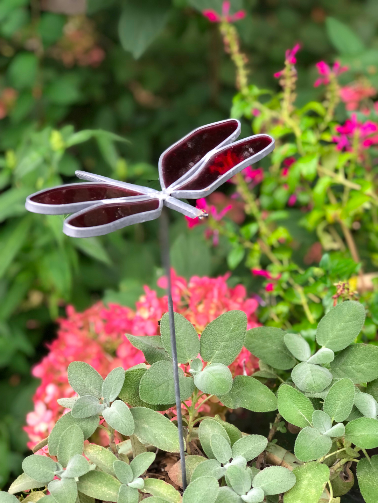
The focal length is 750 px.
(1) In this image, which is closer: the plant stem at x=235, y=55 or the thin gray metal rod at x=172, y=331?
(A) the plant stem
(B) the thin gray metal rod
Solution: (B)
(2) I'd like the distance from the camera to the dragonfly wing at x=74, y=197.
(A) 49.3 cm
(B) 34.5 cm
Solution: (A)
